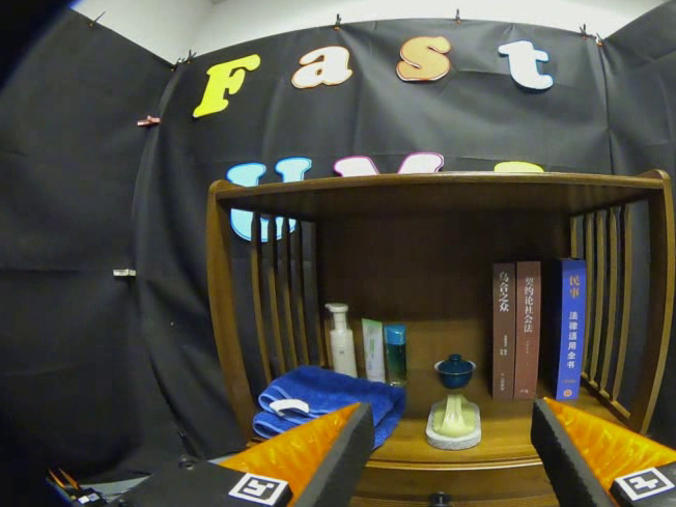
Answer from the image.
Relative to the camera, point (437, 390) sits at a depth of 21.3 in.
Relative to the camera, the shut drawer @ (444, 483) sits at a depth of 12.2 in.
Relative to the camera, point (309, 282) sits at a depth of 28.1 in.
Relative to the camera, point (638, 73) sits at a depth of 27.4 in.
